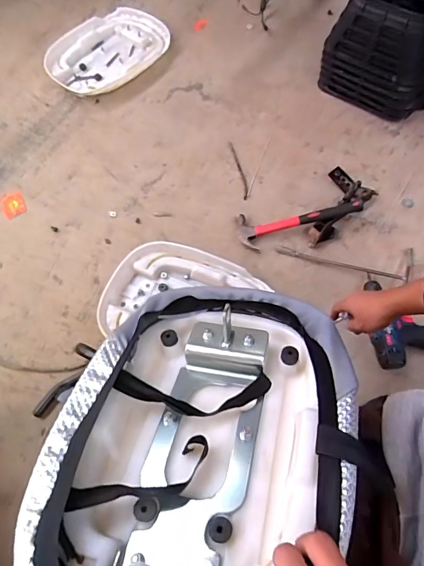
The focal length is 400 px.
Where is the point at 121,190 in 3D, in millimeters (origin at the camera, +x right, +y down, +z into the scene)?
(-224, -229, 989)

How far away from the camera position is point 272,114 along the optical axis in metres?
1.055

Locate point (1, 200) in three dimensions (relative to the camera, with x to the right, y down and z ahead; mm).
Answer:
(-528, -208, 1005)

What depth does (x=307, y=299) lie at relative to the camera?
2.806 ft

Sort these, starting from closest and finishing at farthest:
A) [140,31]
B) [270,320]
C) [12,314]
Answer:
[270,320], [12,314], [140,31]

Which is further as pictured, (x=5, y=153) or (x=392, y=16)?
(x=5, y=153)

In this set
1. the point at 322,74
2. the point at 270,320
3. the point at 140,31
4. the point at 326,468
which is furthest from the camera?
the point at 140,31

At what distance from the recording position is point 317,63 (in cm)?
114.4

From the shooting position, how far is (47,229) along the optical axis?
0.958 meters

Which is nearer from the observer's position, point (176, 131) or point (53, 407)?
point (53, 407)

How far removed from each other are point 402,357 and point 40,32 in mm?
1374

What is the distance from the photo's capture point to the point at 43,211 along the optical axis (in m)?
0.984

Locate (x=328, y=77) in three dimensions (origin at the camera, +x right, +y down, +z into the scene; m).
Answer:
(0.304, -0.536, 1.045)

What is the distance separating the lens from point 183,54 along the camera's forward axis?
1.204 meters

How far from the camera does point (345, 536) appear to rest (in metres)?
0.291

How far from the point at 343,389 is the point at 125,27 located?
4.118ft

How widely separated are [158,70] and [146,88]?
8.6 centimetres

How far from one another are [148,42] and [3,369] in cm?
98.6

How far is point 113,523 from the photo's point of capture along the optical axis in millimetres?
352

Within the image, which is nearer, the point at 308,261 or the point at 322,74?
the point at 308,261

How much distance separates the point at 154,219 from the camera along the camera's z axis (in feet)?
3.130

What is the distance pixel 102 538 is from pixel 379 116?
1.072 m

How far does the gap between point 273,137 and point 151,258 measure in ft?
1.498
